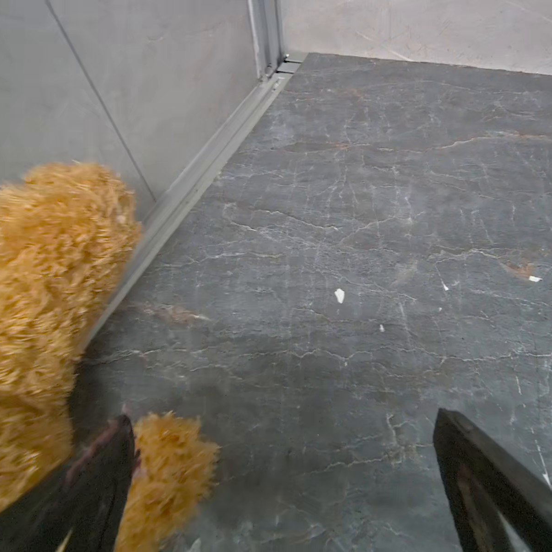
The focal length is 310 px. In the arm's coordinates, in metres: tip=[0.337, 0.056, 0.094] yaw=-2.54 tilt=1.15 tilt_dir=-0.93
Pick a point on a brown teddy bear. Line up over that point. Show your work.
Brown teddy bear: pixel (5, 306)
Where the gripper would land: (301, 476)
Offset right in the image ≈ -0.129 m
Offset up in the image ≈ 0.056 m
Image right, in the arm's axes = (cos(yaw), sin(yaw)) = (cos(-2.54), sin(-2.54)) = (-0.824, -0.566)
Image up, in the arm's axes = (-sin(yaw), cos(yaw)) = (0.566, -0.824)
Move = offset right × image right + offset up × image up = -0.129 × (-0.824, -0.566) + 0.056 × (0.566, -0.824) = (0.138, 0.027) m
Goal = tip + move = (0.337, 0.056) + (0.138, 0.027) = (0.475, 0.083) m
Distance to move = √(0.138² + 0.027²) = 0.141 m
Lined up already (within 0.02 m)? 0.141 ≥ 0.02, so no
